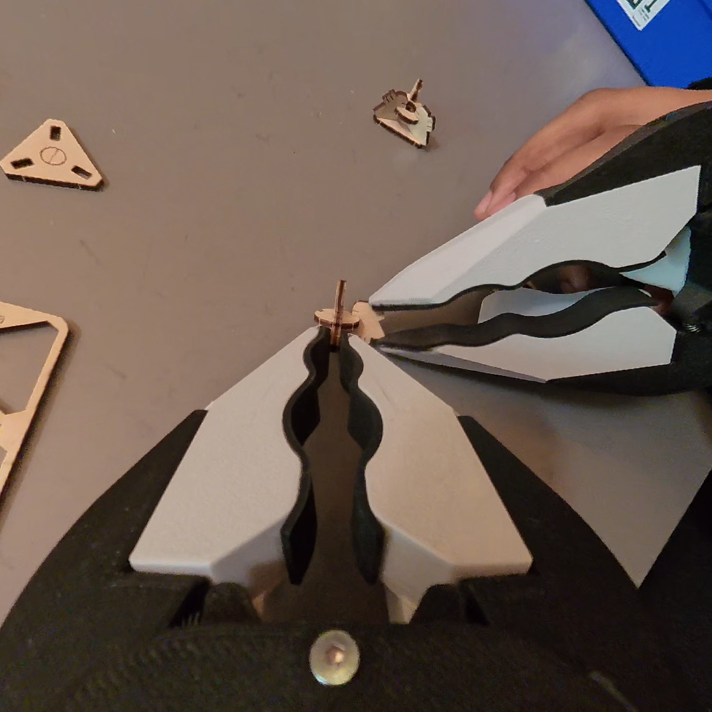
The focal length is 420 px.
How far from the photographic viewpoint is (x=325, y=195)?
19.4cm

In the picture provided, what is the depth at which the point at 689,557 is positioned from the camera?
204mm

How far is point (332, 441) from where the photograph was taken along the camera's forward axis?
6.09 inches

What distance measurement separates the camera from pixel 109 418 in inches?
5.05

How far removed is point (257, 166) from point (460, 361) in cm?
12.1

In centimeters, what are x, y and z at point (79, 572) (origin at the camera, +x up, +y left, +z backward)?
(-3.3, 4.2, -6.0)

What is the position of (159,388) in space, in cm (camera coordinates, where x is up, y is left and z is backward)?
(-1.2, 6.7, -13.7)

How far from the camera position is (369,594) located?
0.141 m

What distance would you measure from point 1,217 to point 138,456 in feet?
0.301

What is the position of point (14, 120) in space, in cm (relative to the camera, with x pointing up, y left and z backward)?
(8.4, 12.3, -14.9)

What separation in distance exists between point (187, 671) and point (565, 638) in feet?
0.159

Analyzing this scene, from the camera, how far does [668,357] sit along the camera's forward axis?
152 millimetres

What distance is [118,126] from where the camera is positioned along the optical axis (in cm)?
16.4

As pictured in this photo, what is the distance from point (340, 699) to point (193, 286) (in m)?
0.140

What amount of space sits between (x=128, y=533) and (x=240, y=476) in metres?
0.020

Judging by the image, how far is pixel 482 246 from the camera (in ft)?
0.451

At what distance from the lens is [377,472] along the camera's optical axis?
80 mm

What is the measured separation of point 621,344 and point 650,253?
3.2 centimetres
